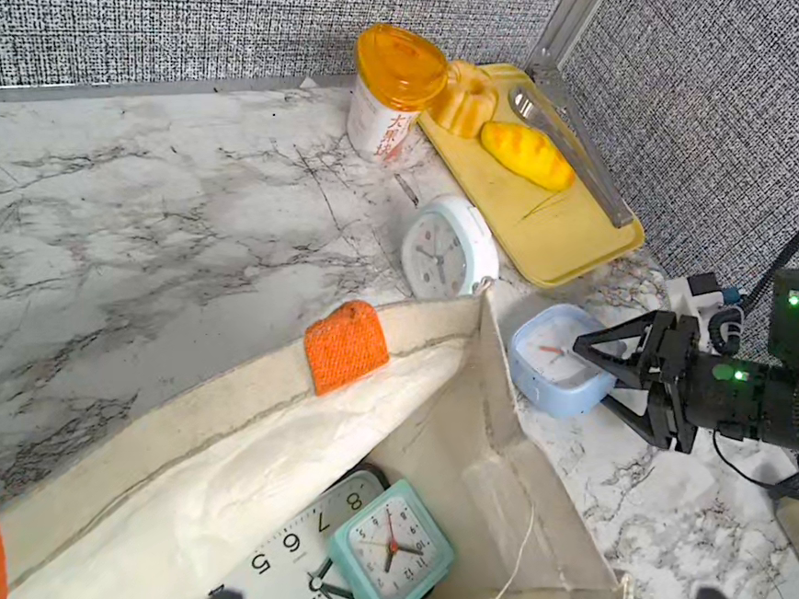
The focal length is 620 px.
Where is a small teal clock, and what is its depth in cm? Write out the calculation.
Location: (391, 547)
Edges: (350, 581), (436, 524)
Size in pixels = √((436 − 350)² + (581 − 524)²) = 103 px
Physical size ≈ 6.3 cm
Depth = focal length × physical size ÷ size in pixels = 620 × 6.3 ÷ 103 = 37.9 cm
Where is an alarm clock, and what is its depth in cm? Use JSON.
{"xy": [446, 251], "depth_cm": 53.6}
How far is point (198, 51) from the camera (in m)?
0.61
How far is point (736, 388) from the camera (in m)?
0.45
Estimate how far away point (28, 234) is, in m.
0.46
